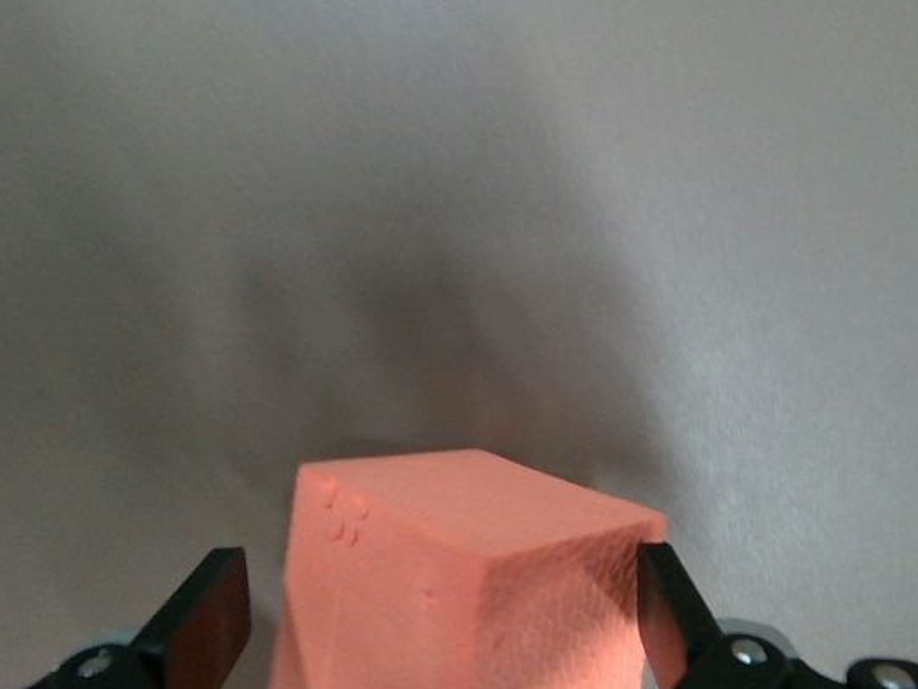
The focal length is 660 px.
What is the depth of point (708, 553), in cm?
18.4
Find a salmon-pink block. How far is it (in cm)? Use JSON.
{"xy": [461, 587], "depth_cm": 11.7}
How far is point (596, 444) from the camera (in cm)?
18.7
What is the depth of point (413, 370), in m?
0.19
